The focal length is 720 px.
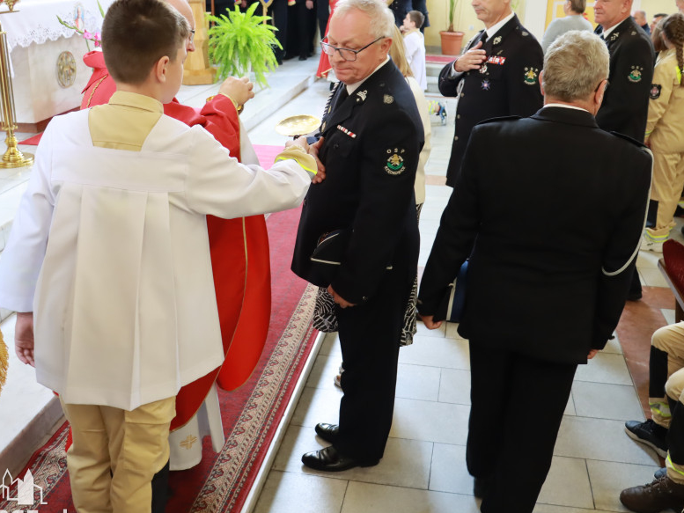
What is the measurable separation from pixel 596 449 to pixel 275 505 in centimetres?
125

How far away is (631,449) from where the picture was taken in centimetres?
280

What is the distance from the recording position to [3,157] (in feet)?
16.0

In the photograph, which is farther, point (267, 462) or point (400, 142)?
point (267, 462)

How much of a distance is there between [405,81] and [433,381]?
58.8 inches

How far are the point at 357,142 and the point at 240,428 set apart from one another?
1247 millimetres

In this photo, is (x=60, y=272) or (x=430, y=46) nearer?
(x=60, y=272)

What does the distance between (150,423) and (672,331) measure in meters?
1.94

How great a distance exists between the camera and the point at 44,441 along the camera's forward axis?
8.56 feet

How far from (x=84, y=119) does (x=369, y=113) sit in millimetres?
804

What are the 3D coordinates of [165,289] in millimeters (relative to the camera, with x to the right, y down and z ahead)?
(-422, 78, 1725)

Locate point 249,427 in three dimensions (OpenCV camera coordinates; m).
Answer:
(-0.35, 0.65, 2.75)

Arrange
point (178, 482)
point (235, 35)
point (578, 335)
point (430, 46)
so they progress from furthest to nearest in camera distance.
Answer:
point (430, 46) → point (235, 35) → point (178, 482) → point (578, 335)

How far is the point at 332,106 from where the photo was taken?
2.34m

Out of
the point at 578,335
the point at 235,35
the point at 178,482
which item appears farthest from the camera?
the point at 235,35

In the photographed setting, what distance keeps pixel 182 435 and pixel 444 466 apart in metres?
0.96

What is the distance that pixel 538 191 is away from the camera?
1.88 meters

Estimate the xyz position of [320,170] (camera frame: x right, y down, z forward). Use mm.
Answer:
(-64, -262, 2192)

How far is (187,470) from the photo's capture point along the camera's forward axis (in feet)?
8.20

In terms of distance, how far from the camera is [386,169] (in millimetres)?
2081

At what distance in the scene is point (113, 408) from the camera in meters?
1.81

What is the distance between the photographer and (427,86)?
1017 cm

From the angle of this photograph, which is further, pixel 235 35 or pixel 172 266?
pixel 235 35
